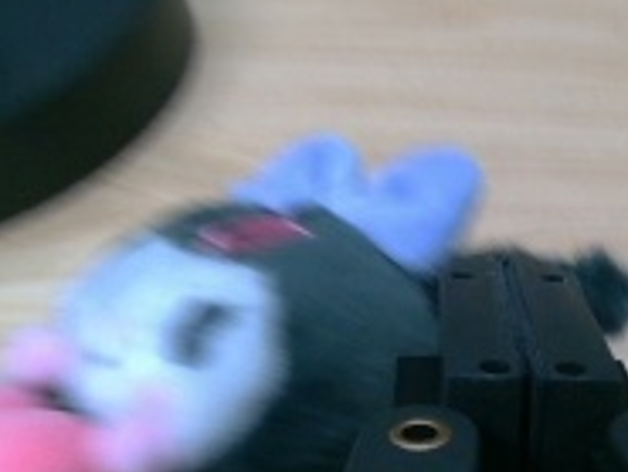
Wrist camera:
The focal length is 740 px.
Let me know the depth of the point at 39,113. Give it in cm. 19.6 cm
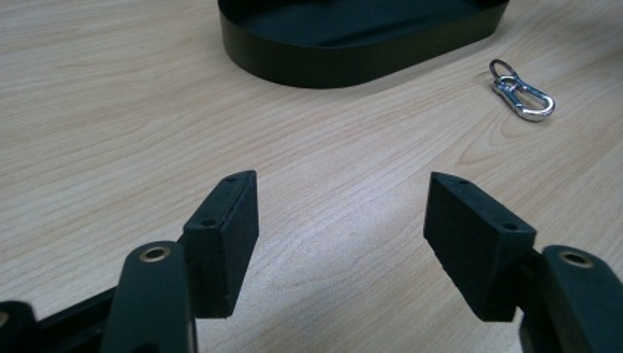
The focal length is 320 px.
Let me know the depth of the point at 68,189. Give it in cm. 15.7 cm
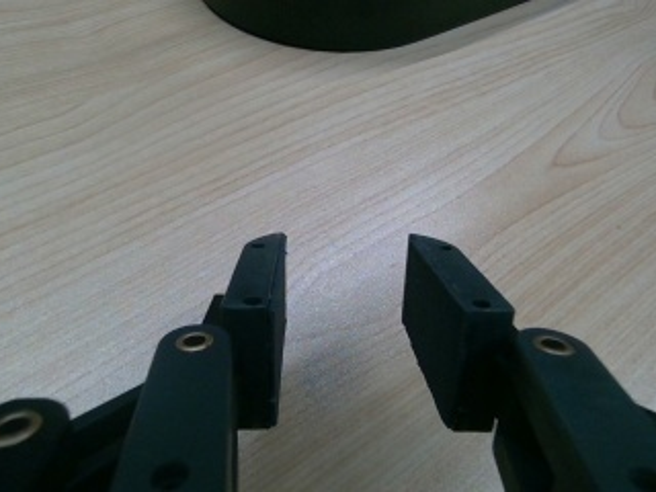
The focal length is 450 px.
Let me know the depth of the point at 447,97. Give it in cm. 19.6 cm
